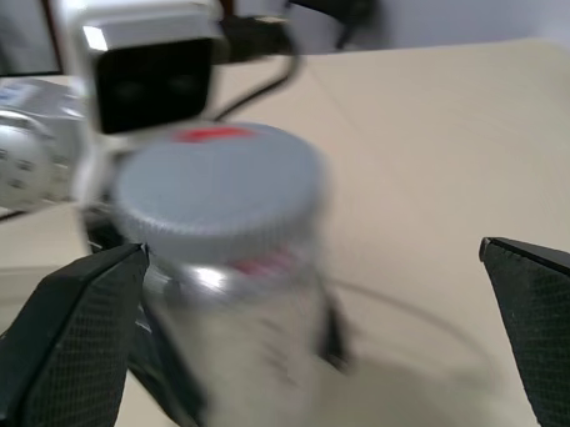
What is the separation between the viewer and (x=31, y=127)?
233 millimetres

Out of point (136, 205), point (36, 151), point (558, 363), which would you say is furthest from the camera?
point (36, 151)

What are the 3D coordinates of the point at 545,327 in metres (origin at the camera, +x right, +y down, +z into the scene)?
(0.043, 0.019, 0.081)

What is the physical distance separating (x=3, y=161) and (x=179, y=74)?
0.399 ft

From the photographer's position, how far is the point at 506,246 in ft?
0.316

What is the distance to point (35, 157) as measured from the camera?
235mm

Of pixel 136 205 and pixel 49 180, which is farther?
pixel 49 180

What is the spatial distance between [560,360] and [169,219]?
84 mm

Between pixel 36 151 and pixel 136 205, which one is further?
pixel 36 151

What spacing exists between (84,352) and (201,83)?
0.399 feet

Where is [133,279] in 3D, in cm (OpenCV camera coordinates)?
(-2.9, 1.2, 9.4)

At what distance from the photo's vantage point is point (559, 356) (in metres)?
0.077

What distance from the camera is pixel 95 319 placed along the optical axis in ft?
0.244

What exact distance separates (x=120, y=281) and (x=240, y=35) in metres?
0.134

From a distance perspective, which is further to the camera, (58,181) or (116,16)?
(58,181)

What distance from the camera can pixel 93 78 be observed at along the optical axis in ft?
0.503

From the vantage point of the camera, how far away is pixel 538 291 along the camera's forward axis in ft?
0.273

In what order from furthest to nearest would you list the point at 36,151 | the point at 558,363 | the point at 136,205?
the point at 36,151, the point at 136,205, the point at 558,363

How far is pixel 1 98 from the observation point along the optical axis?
23.8 cm

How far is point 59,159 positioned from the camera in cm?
24.3

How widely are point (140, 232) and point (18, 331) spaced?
0.058m

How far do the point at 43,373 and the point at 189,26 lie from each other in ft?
0.416

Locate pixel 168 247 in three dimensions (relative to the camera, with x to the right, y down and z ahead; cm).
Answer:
(-2.8, 0.8, 11.7)
